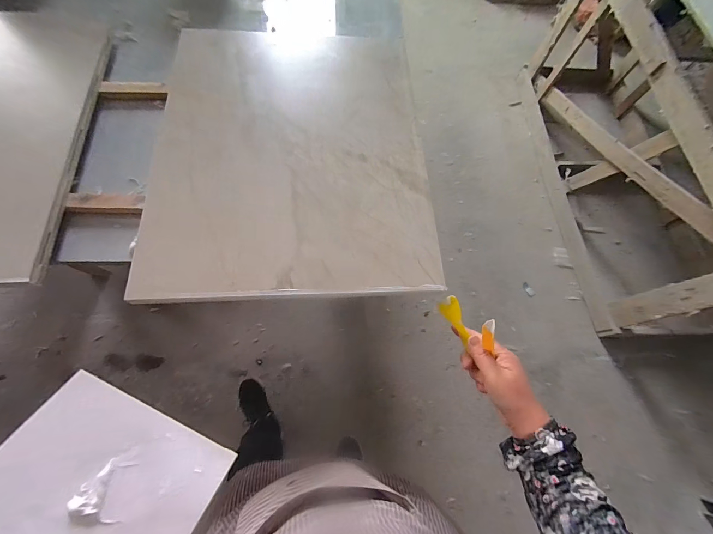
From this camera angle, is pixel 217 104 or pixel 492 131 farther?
pixel 492 131

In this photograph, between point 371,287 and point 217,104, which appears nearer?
point 371,287

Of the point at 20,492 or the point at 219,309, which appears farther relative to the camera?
the point at 219,309

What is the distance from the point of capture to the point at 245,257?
45.0 cm

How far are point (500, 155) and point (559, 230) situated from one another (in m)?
0.502

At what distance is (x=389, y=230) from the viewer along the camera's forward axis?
1.592 feet

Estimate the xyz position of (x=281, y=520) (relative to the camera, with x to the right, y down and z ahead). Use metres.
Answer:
(-0.087, 0.292, 0.368)

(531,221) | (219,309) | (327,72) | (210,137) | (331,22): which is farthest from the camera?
(531,221)

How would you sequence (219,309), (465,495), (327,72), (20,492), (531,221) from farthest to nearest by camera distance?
(531,221) → (219,309) → (465,495) → (327,72) → (20,492)

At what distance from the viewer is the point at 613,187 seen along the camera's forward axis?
4.668 feet

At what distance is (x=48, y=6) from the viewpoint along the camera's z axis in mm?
649

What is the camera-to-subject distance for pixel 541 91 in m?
1.627

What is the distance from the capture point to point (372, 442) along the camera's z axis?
3.788 feet

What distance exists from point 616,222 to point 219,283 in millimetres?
1743

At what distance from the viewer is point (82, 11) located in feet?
2.144

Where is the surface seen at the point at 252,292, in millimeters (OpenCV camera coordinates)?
(-143, 35, 436)

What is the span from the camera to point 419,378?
123.9 centimetres

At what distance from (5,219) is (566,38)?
2041 mm

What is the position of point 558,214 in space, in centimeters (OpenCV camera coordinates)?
(94.9, -24.5, 150.1)

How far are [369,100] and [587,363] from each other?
4.459 feet

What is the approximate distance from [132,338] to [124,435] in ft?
3.533

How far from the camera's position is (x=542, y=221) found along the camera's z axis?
155.8 centimetres

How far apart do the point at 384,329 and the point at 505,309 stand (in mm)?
540
